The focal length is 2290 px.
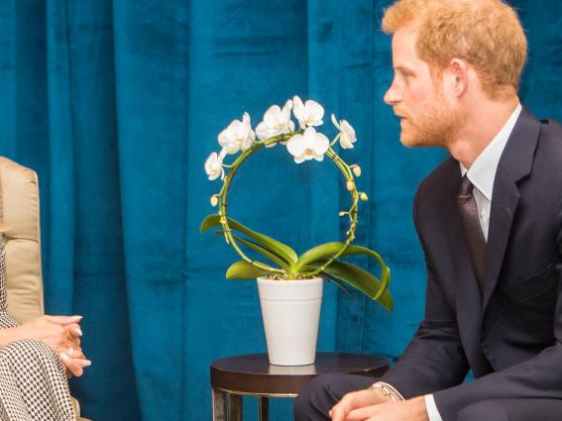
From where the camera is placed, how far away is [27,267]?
509 cm

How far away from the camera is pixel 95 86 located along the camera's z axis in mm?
6390

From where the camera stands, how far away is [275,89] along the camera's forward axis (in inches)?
238

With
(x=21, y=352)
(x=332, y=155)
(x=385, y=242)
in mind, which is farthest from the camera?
(x=385, y=242)

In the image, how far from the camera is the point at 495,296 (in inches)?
155

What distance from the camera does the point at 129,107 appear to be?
243 inches

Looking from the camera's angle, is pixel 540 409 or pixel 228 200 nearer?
pixel 540 409

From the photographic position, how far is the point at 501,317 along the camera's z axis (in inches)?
156

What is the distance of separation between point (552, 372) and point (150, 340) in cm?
277

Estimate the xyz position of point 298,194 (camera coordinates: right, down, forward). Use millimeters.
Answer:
(47, -42, 6039)

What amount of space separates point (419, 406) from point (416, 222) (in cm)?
70

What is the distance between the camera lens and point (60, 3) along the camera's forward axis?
6.27 metres

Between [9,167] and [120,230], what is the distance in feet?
4.34

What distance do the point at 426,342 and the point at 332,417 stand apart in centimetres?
54

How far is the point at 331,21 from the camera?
225 inches

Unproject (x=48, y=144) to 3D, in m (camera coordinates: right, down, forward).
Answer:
(-0.66, -0.19, 6.52)

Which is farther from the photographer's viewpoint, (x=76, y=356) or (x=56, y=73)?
(x=56, y=73)

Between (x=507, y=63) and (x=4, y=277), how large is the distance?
138 cm

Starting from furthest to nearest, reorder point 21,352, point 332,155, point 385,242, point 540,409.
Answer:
1. point 385,242
2. point 332,155
3. point 21,352
4. point 540,409

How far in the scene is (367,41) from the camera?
5.70m

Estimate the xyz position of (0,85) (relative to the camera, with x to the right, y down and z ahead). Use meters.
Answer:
(-0.78, -0.35, 6.37)

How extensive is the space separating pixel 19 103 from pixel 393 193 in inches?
50.2

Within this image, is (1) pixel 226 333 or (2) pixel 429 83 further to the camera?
(1) pixel 226 333
